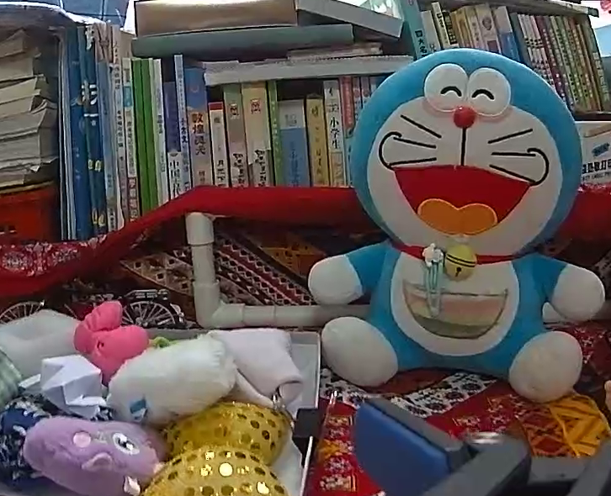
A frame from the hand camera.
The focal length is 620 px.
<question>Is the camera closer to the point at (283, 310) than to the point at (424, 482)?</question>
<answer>No.</answer>
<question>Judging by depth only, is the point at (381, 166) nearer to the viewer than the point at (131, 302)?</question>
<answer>Yes.</answer>
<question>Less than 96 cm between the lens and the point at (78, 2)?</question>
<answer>Yes.</answer>
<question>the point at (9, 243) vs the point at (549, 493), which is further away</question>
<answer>That would be the point at (9, 243).</answer>
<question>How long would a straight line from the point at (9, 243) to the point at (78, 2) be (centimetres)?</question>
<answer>Roughly 33 cm.</answer>
